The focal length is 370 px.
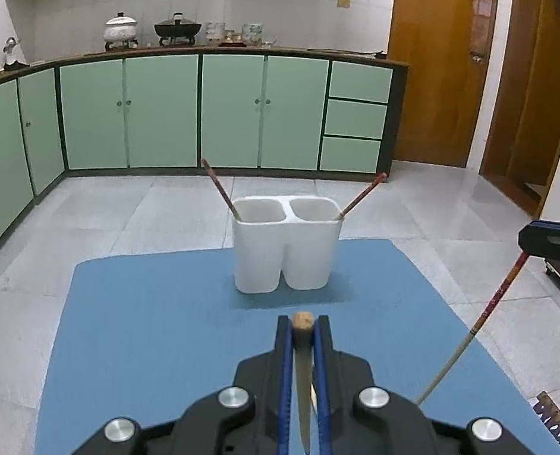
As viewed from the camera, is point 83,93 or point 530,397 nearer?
point 530,397

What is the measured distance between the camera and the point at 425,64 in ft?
8.056

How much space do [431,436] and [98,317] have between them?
0.499 m

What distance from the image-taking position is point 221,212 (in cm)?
183.7

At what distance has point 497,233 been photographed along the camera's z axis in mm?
1856

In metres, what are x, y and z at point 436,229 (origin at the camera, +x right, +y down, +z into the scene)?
(0.837, 0.006, 1.831)

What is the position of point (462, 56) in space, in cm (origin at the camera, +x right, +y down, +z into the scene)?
(142.7, -138.0, 242.0)

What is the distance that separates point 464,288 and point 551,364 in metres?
0.515

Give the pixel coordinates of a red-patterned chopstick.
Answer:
(472,326)

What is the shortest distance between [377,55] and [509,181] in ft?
5.463

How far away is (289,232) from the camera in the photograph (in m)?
0.486

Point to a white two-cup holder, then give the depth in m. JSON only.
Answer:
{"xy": [286, 245], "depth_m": 0.506}

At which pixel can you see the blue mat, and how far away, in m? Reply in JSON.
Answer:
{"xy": [157, 326], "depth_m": 0.459}

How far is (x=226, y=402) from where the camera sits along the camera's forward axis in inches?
2.93

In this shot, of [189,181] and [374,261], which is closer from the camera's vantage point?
[374,261]

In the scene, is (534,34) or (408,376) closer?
(408,376)

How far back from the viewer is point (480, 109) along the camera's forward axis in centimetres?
263.4

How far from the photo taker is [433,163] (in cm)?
287.8

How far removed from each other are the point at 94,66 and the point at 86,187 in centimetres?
74.4

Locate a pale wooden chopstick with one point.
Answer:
(303, 326)

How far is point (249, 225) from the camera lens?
466mm
